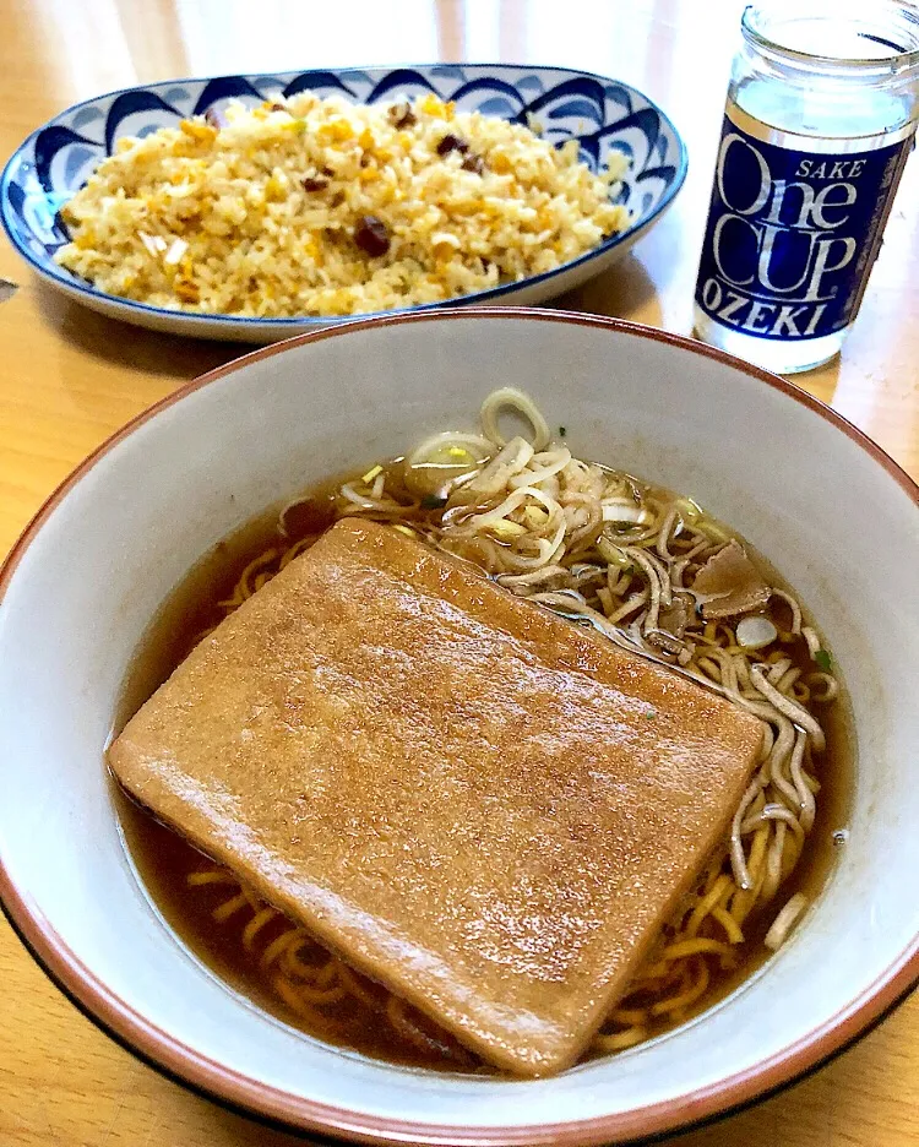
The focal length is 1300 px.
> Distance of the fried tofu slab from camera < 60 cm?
Yes.
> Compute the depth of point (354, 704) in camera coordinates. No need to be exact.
Approx. 24 cm.
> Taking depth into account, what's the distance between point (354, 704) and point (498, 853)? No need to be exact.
Approx. 4 cm.
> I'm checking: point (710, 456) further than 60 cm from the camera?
No.
